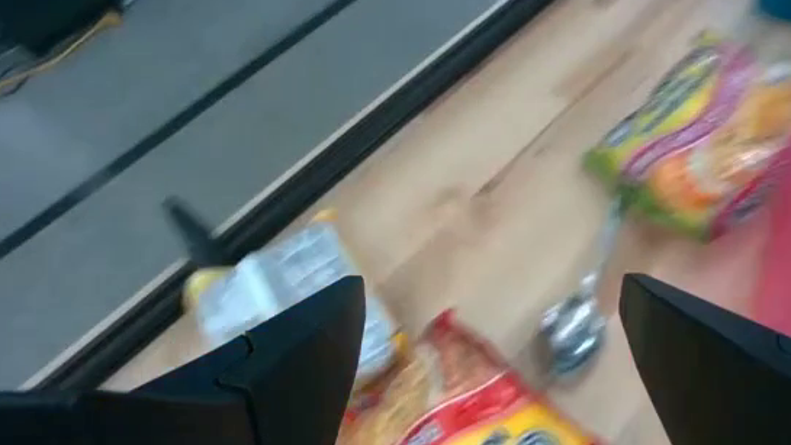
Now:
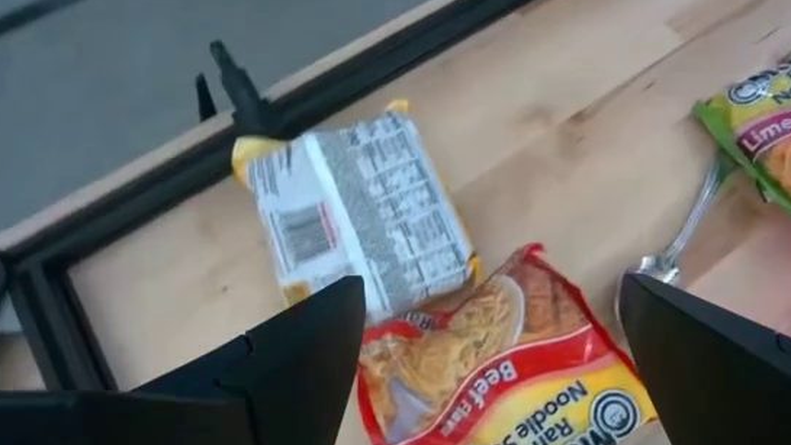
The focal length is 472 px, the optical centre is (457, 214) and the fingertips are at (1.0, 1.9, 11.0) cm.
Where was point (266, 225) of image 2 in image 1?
[214, 342]
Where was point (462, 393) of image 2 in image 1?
out of view
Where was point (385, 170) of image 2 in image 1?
[309, 273]
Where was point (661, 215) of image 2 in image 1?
[573, 259]
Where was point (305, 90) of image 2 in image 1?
[243, 222]
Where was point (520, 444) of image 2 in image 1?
out of view
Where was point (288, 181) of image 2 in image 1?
[231, 301]
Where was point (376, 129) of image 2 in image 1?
[302, 240]
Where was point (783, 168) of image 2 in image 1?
[661, 191]
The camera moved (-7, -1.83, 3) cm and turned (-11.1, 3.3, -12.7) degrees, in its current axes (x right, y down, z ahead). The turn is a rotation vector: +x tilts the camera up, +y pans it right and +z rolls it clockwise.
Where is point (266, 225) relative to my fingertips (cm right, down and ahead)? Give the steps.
Match in image 1: (214, 342)
Lens distortion: small
Without the rotation = (214, 342) rotated by (11.1, -3.3, 12.7) degrees = (172, 191)
Shift in x = 172 - 266 = -94 px
Pixels from centre = 172 - 457 = -285 px
Depth = (focal length * move right - pixels from centre * move ahead) / shift = (472 * (-7) - (-285) * 3) / (-94) = (-3304 - (-855)) / (-94) = -2449 / (-94) = 26.1 cm
Right of the camera = (x - centre x) * depth / focal length = (266 - 457) * 26.1 / 472 = -10.6 cm
Down from the camera = (y - centre y) * depth / focal length = (225 - 214) * 26.1 / 472 = 0.6 cm
Offset = (right, down, depth) - fingertips = (-10.6, 0.6, 26.1) - (1.0, 1.9, 11.0) = (-11.6, -1.3, 15.1) cm
Is that point where the fingertips would close? no
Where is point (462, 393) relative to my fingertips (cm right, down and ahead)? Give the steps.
Match in image 1: out of view, so can't triangulate
Depth ~ 22.3 cm
Right of the camera = (x - centre x) * depth / focal length = (462 - 457) * 22.3 / 472 = 0.2 cm
Down from the camera = (y - centre y) * depth / focal length = (393 - 214) * 22.3 / 472 = 8.5 cm
Offset = (right, down, depth) - fingertips = (0.2, 8.5, 22.3) - (1.0, 1.9, 11.0) = (-0.8, 6.6, 11.3) cm
Is that point where the fingertips would close? no
